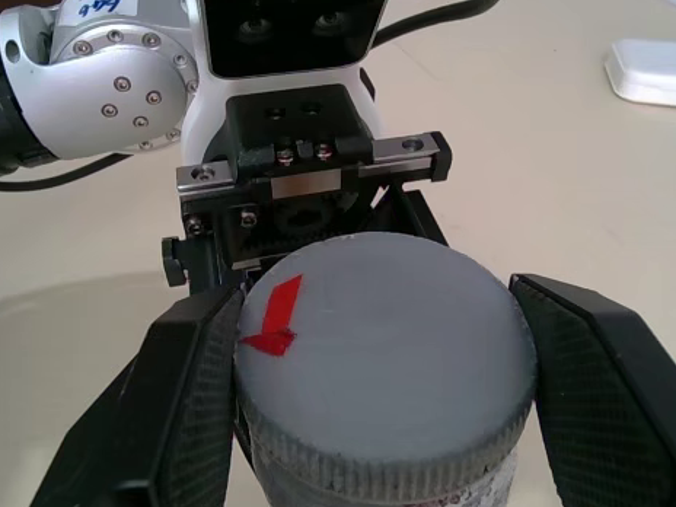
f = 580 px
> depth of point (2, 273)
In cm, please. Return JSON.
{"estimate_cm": 37.8}
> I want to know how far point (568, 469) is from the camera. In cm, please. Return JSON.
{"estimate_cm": 8.2}
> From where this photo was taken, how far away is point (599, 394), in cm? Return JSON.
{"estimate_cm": 7.2}
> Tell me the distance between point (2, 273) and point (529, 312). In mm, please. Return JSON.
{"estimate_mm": 376}
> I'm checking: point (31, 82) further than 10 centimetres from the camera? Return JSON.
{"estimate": true}
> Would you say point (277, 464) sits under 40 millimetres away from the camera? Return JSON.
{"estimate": false}
